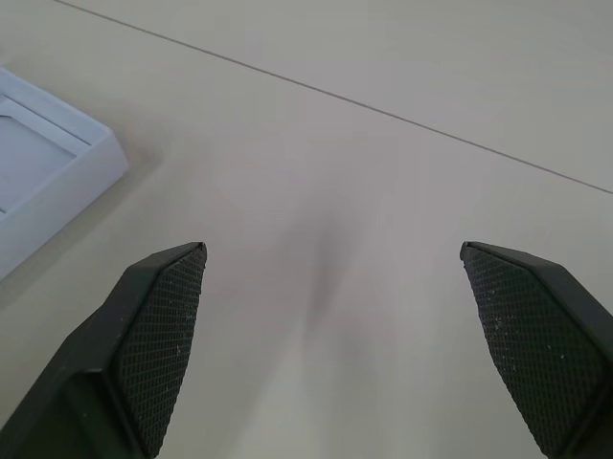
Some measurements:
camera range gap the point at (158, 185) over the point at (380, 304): 2.9 cm
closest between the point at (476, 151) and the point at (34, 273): The point at (34, 273)
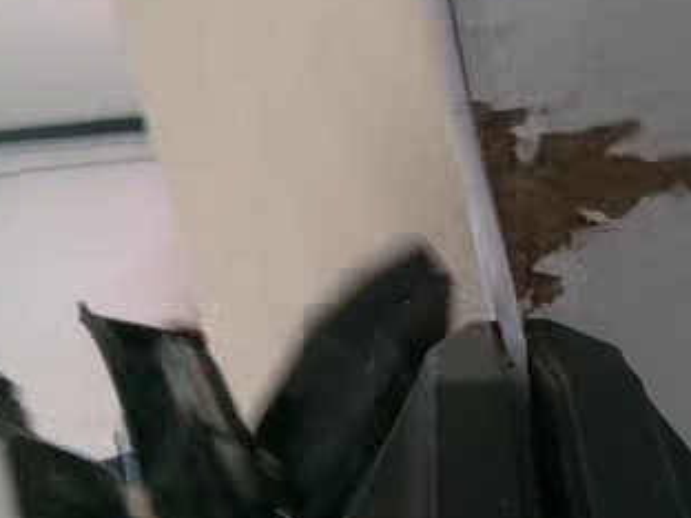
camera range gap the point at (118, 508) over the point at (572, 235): 9.5 cm
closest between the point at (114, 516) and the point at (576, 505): The point at (576, 505)
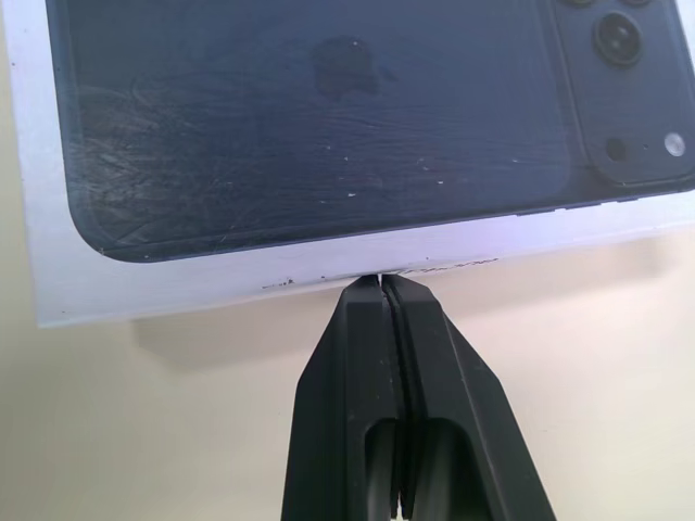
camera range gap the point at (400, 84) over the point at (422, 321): 2.7 cm
